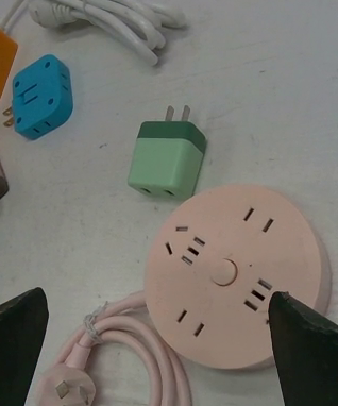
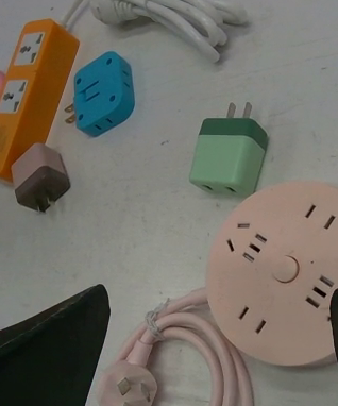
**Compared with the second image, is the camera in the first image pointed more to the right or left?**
Right

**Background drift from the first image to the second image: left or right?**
Right

